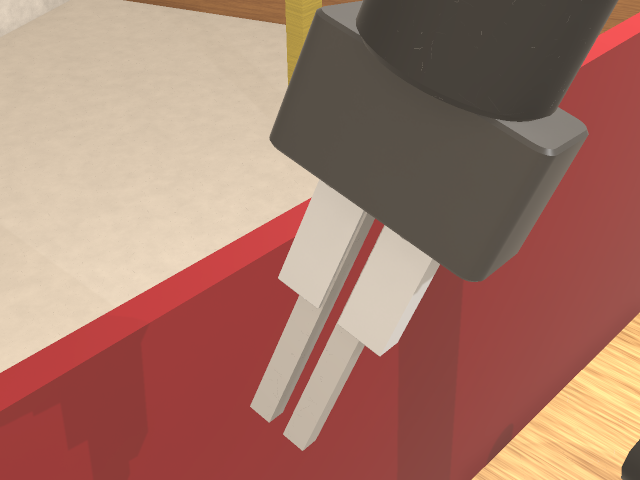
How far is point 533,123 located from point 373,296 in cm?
9.3

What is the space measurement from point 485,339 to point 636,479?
148 mm

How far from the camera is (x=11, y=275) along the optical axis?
236.6 centimetres

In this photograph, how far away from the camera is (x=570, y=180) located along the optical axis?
68.1 cm

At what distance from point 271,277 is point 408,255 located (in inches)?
5.48

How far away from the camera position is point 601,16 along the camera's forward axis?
260 mm

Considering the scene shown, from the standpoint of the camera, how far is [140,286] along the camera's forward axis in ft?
7.61

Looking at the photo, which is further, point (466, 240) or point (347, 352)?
point (347, 352)

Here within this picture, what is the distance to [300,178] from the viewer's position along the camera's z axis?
9.090 feet

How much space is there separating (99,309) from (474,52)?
2.09 metres

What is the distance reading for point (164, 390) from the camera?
16.45 inches

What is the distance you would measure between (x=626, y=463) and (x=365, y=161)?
1.470 ft

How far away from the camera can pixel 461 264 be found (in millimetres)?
290

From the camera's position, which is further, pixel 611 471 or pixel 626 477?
pixel 611 471

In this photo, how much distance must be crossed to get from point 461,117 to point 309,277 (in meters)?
0.10

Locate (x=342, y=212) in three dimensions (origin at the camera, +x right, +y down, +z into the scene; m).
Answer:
(0.008, -0.010, 0.330)

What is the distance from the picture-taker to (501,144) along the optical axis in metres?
0.27

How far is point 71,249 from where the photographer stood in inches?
96.98

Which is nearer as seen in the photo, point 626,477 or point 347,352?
point 347,352

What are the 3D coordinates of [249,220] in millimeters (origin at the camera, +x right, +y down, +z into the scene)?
(-208, -58, 2576)

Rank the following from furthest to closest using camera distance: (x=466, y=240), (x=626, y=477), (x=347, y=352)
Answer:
(x=626, y=477) → (x=347, y=352) → (x=466, y=240)

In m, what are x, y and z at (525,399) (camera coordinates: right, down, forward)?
(0.190, 0.147, 0.806)

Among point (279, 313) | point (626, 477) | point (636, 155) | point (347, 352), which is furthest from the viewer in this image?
point (636, 155)
